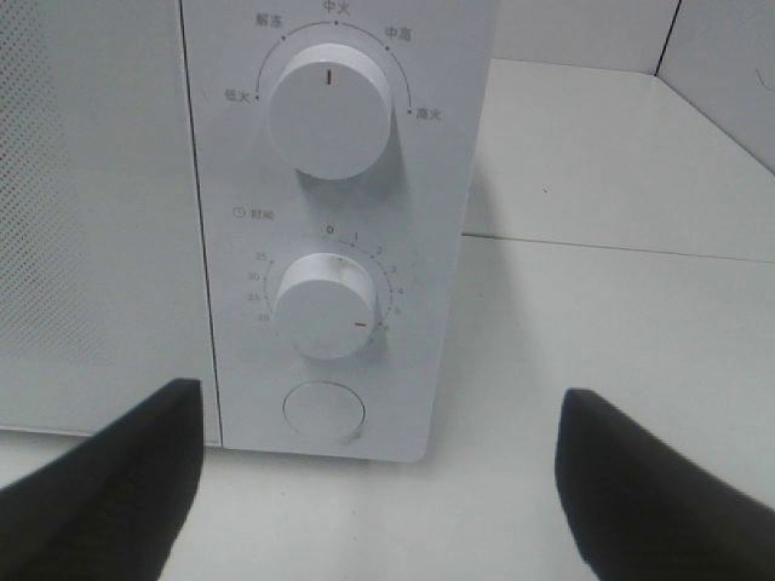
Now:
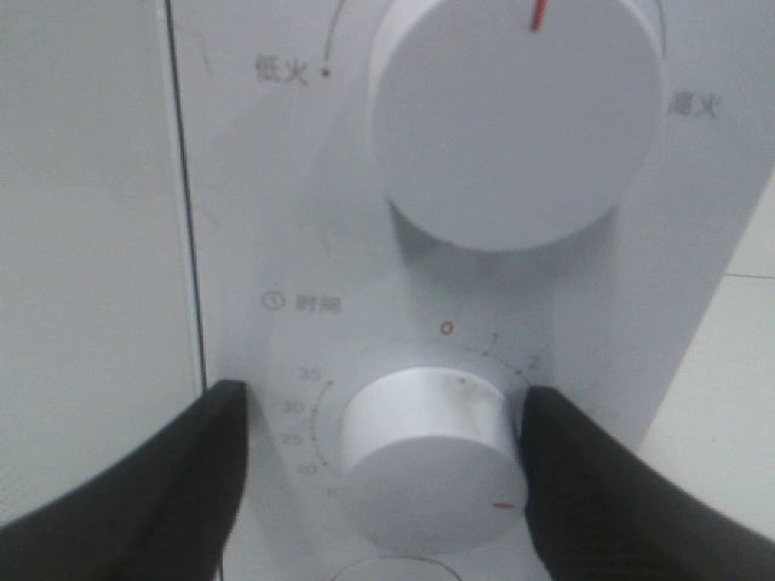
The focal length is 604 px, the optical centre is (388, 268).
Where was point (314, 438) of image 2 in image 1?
[265, 296]
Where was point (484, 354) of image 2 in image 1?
[351, 245]
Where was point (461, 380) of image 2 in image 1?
[340, 259]
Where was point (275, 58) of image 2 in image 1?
[234, 90]
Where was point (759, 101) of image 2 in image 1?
[460, 111]
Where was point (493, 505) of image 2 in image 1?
[355, 324]
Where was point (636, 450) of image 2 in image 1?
[448, 309]
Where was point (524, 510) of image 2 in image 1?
[372, 328]
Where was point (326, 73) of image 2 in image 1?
[257, 97]
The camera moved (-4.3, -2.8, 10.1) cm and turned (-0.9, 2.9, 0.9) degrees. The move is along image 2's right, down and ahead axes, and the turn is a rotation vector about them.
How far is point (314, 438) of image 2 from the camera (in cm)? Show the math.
Match in image 1: (265, 296)
Lens distortion: small
Corrected for the turn = (265, 296) rotated by (0.9, -2.9, -0.9) degrees = (233, 289)
Parallax in y = 289 - 438 = -149 px
Pixels from centre = 289 - 268 = 21 px
Depth = (focal length × move down - pixels from centre × move ahead) / parallax = (604 × (-2.8) - 21 × 10.1) / (-149) = (-1691.2 - 212.1) / (-149) = -1903.3 / (-149) = 12.8 cm
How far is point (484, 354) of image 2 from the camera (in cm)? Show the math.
Match in image 1: (351, 245)
Lens distortion: small
Corrected for the turn = (351, 245) rotated by (0.9, -2.9, -0.9) degrees = (320, 236)
Parallax in x = 320 - 484 = -164 px
Pixels from centre = 320 - 388 = -68 px
Depth = (focal length × move right - pixels from centre × move ahead) / parallax = (604 × (-4.3) - (-68) × 10.1) / (-164) = (-2597.2 - (-686.8)) / (-164) = -1910.4 / (-164) = 11.6 cm
